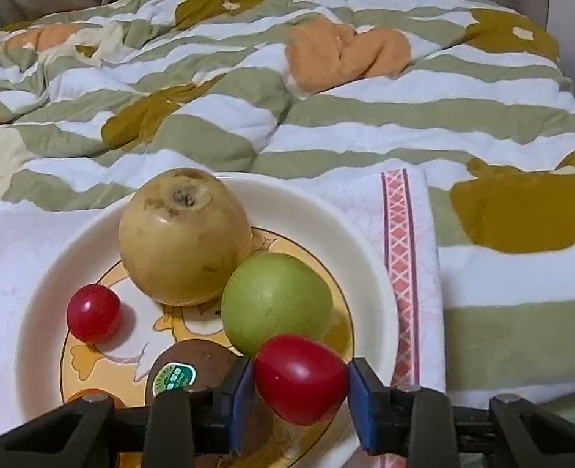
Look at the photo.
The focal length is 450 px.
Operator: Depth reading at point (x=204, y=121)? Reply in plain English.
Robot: About 61.2 centimetres.
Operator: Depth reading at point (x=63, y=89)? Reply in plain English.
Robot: About 81.0 centimetres.
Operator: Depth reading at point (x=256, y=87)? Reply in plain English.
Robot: About 66.6 centimetres.
